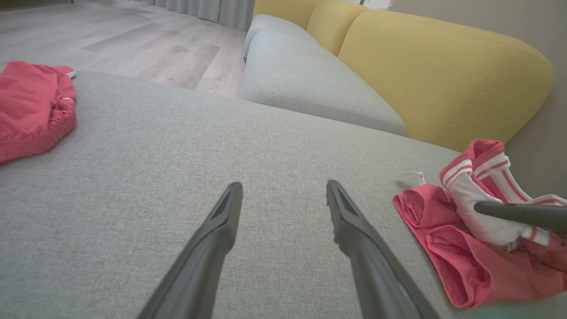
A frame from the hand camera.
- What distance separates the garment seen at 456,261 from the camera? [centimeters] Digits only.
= 20.6
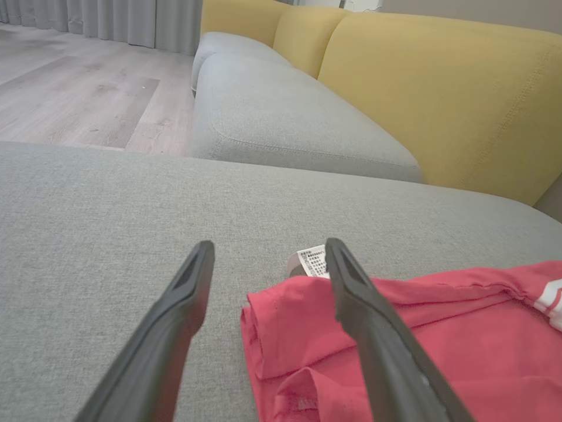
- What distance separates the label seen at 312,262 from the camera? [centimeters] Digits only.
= 20.9
